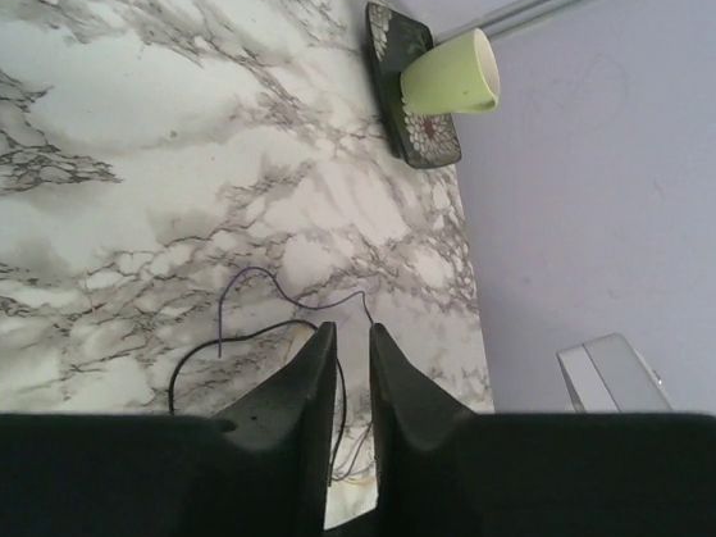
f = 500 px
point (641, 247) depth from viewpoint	70.4 cm
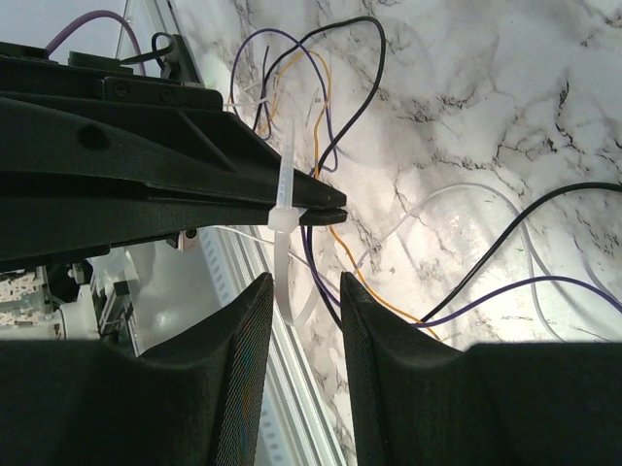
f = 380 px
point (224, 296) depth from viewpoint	42.6 cm
